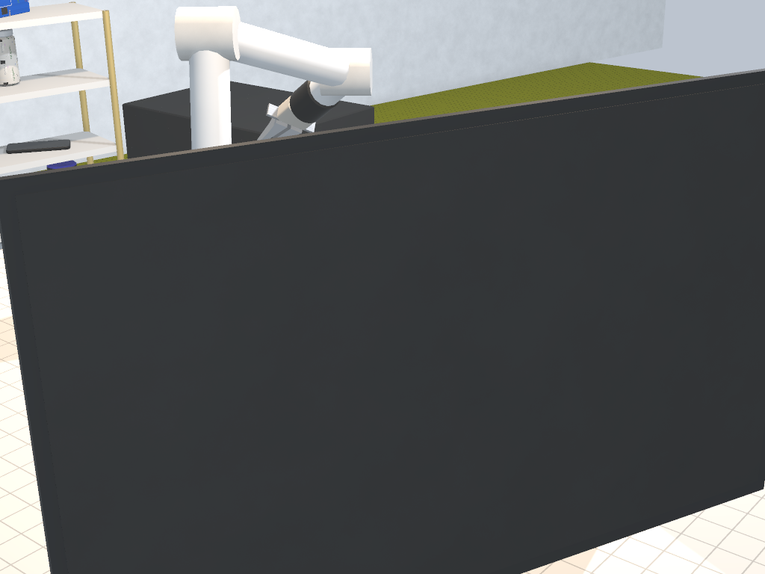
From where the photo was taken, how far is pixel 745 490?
3.163 ft

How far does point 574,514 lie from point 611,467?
0.149ft

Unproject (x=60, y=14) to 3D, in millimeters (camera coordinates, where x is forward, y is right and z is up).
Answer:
(2695, -753, 637)

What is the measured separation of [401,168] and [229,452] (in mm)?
205

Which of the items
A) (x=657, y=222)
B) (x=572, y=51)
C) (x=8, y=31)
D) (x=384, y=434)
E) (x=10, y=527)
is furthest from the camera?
(x=572, y=51)

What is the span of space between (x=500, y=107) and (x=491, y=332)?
0.153 m

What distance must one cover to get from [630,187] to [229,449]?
0.325 metres

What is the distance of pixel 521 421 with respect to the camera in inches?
32.24

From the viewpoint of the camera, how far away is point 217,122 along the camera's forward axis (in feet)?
5.094

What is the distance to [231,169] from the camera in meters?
0.651

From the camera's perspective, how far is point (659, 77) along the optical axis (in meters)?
5.895

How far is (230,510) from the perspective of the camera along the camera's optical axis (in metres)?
0.728

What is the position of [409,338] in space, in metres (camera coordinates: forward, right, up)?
(0.749, 0.018, -0.034)

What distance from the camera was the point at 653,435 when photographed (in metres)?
0.888

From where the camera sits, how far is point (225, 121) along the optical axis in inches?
61.46

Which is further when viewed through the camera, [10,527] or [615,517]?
[10,527]

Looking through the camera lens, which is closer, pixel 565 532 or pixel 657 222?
pixel 657 222

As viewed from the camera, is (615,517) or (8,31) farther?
(8,31)

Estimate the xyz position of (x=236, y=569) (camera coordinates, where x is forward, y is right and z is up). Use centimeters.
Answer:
(74.5, -9.5, -18.2)

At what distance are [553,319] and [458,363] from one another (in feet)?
0.259

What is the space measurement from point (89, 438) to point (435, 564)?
11.22 inches

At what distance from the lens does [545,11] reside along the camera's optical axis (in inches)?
234.59

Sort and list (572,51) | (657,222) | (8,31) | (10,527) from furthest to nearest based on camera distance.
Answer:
(572,51) > (8,31) > (10,527) > (657,222)
